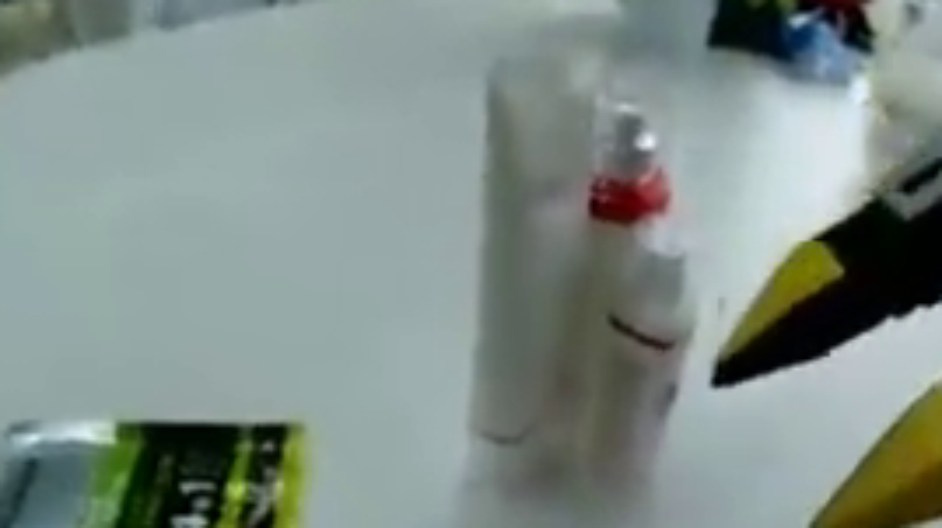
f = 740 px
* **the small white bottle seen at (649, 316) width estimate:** 4 centimetres.
